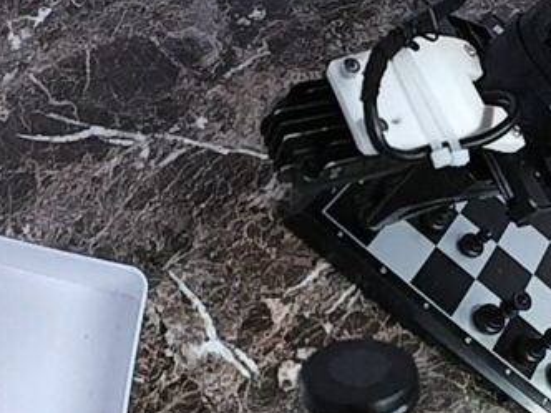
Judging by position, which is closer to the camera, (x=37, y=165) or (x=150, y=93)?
(x=37, y=165)

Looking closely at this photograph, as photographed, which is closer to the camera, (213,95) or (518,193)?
(518,193)

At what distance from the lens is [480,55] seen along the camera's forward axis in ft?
0.73

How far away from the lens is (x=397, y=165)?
0.638ft

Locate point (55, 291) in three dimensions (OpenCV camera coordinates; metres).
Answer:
(-0.116, 0.046, 0.284)

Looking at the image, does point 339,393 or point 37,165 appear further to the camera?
point 37,165

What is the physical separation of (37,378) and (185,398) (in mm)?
75

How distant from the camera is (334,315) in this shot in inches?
12.39

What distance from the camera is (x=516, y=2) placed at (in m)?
0.50

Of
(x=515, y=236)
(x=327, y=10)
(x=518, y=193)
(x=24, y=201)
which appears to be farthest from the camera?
(x=327, y=10)

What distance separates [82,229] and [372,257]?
0.16 m

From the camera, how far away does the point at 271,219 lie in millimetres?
333

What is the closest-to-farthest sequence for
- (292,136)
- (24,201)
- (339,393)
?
(339,393)
(292,136)
(24,201)

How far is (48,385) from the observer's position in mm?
262

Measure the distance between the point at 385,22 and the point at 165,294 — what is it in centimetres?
27.9

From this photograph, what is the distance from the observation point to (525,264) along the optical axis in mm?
337

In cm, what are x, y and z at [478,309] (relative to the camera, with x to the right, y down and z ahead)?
(11.7, 6.2, 31.6)

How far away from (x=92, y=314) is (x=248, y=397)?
9.0cm

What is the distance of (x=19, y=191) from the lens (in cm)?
30.5

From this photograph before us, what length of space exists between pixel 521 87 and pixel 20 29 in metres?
0.32

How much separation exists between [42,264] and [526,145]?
23.8 cm

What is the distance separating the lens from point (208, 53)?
0.38 metres

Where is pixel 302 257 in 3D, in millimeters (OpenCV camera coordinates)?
(15, 29, 326)
